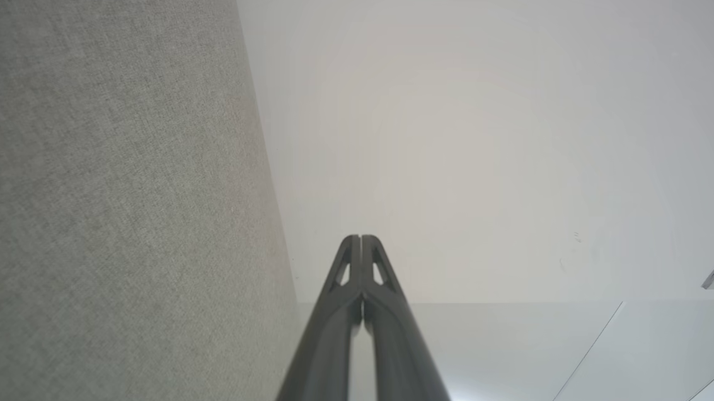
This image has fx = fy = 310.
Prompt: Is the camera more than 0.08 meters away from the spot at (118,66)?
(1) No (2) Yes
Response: 2

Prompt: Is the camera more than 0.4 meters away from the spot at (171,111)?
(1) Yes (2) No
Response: 2

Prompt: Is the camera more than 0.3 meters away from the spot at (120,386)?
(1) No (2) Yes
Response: 1

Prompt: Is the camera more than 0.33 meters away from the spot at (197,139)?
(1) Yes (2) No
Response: 2

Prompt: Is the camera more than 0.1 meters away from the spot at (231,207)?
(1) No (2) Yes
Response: 2

